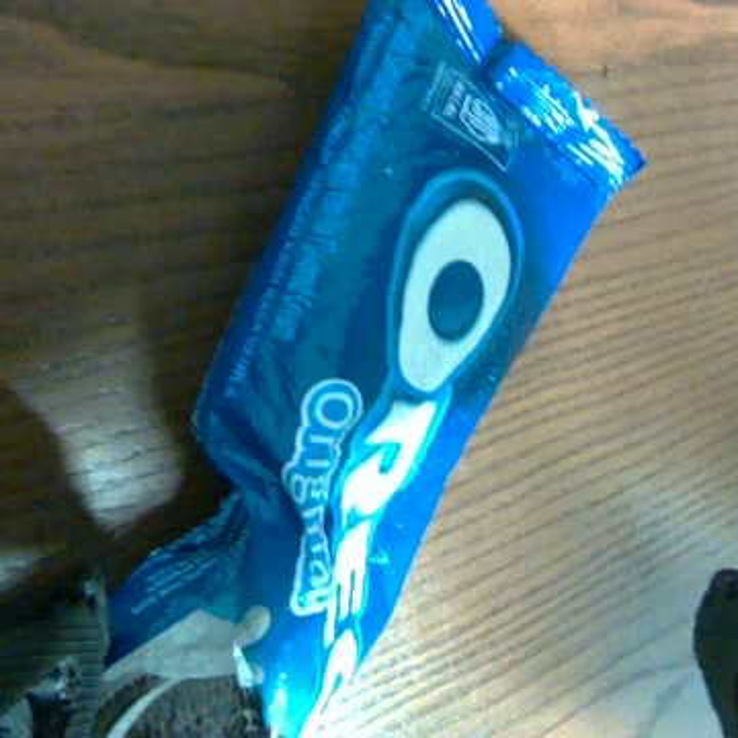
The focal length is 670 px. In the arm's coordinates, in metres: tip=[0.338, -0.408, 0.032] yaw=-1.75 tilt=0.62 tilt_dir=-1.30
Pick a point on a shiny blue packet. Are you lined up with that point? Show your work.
Shiny blue packet: pixel (468, 165)
Spot straight below the gripper: (367, 585)
Error right in the image: about 0.016 m
Error up in the image: about 0.062 m
Image right, in the arm's axes = (cos(yaw), sin(yaw)) = (cos(-1.75), sin(-1.75)) = (-0.178, -0.984)
Image up, in the arm's axes = (-sin(yaw), cos(yaw)) = (0.984, -0.178)
Move = error right * image right + error up * image up = 0.016 * (-0.178, -0.984) + 0.062 * (0.984, -0.178) = (0.058, -0.027) m
Goal = tip + move = (0.338, -0.408) + (0.058, -0.027) = (0.396, -0.435) m
Length of the move = sqrt(0.058^2 + (-0.027)^2) = 0.064 m
Lined up (within 0.02 m)? 0.064 >= 0.02, so no
